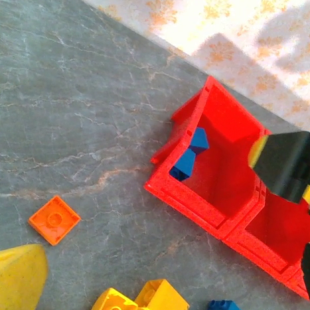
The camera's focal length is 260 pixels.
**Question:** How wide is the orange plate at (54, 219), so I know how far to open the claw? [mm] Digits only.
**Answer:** 33

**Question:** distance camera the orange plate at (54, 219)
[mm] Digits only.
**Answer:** 234

